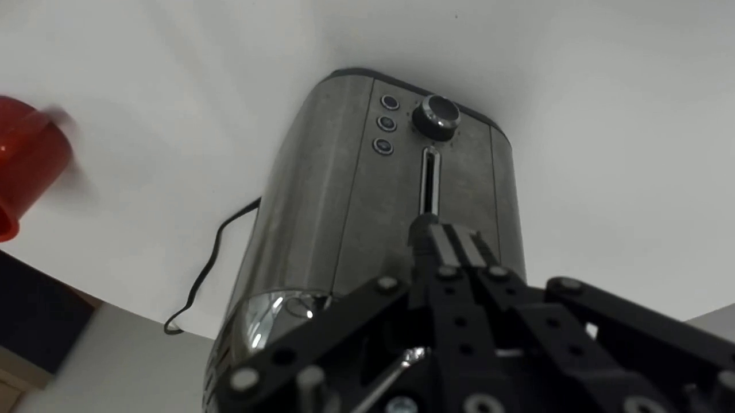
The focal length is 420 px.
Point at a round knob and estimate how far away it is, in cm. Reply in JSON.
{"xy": [434, 118], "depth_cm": 24.0}
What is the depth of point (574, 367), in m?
0.083
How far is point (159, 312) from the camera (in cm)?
56.7
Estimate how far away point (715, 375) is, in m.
0.091
